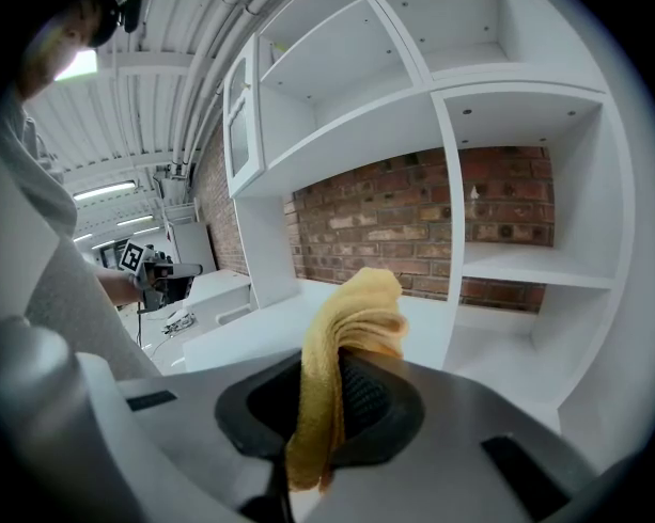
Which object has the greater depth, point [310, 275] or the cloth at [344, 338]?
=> point [310, 275]
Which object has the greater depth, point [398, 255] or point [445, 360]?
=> point [398, 255]
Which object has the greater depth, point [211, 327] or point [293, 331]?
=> point [211, 327]
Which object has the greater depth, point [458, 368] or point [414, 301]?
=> point [414, 301]
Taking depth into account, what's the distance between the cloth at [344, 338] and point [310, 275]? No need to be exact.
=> 79 cm
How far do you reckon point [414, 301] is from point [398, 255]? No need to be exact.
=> 17 cm
